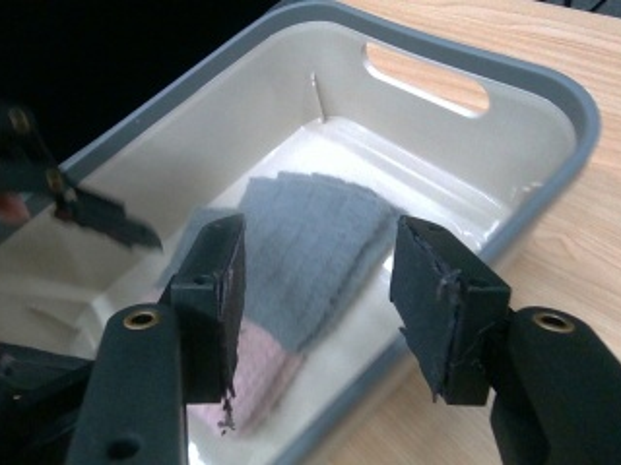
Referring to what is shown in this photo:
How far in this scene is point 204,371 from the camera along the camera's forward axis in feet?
0.247

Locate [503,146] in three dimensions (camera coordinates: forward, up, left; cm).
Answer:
(22.0, 4.4, -9.7)

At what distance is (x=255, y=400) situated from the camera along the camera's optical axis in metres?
0.201

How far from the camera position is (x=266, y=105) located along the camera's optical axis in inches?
11.35

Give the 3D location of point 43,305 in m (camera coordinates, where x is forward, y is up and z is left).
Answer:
(0.240, -0.044, 0.160)

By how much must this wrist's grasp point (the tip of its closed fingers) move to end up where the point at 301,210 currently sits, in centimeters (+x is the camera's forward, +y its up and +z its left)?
(13.8, 2.0, 0.6)

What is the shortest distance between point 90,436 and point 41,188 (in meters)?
0.122

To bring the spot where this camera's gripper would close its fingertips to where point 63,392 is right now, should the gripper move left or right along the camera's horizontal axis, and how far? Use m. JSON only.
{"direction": "left", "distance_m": 0.039}

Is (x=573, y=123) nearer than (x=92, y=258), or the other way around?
(x=573, y=123)

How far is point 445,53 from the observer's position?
0.680 feet

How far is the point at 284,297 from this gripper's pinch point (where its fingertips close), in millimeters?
117

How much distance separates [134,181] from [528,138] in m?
0.215

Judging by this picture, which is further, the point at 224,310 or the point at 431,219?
the point at 431,219

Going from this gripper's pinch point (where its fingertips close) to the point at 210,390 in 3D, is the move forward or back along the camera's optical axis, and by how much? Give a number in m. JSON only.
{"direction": "back", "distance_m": 0.037}

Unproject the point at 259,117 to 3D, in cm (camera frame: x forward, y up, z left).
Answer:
(28.9, 8.0, 3.6)

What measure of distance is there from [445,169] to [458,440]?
0.501ft

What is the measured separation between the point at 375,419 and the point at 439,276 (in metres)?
0.149

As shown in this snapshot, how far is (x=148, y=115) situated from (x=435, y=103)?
163mm

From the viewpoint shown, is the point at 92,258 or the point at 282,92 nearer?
the point at 92,258

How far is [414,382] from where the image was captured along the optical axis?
0.210 metres

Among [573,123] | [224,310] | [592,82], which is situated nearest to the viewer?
[224,310]

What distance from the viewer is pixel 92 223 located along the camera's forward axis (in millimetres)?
152

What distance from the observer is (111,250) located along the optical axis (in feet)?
0.867

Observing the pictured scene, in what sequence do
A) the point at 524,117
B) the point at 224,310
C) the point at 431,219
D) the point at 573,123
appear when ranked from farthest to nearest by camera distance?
the point at 431,219
the point at 524,117
the point at 573,123
the point at 224,310

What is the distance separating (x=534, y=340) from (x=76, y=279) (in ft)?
0.865

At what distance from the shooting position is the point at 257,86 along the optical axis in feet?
0.901

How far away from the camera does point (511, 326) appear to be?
0.239 feet
